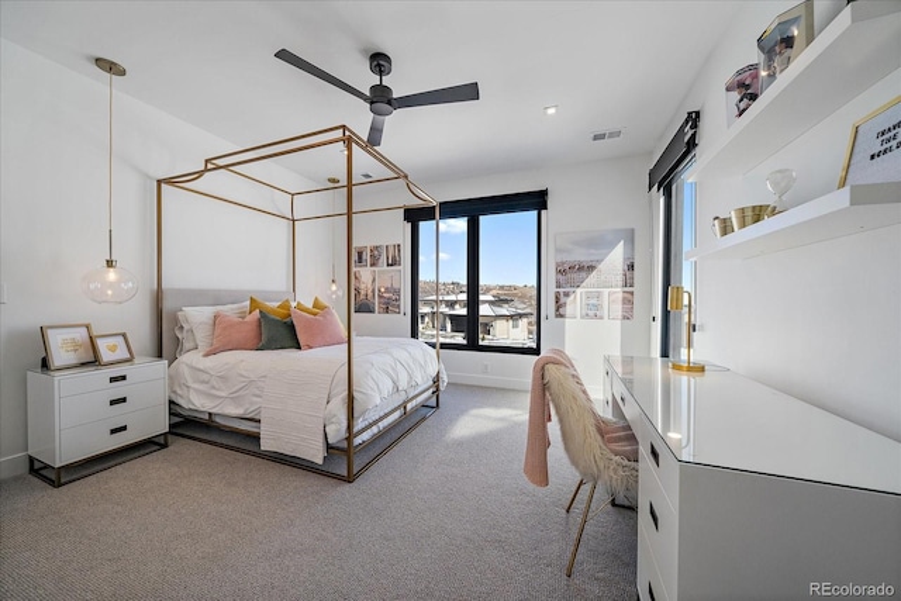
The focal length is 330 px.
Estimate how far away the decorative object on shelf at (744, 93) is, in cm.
144.9
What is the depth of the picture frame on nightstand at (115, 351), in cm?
244.7
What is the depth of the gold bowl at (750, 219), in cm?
135.4
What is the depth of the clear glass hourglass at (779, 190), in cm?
124.4
